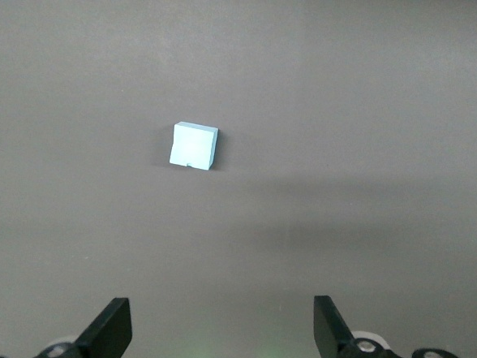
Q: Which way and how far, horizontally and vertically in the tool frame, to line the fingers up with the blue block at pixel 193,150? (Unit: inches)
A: 2.6 in to the left, 4.2 in up.
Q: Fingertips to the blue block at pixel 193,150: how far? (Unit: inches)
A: 13.5 in.
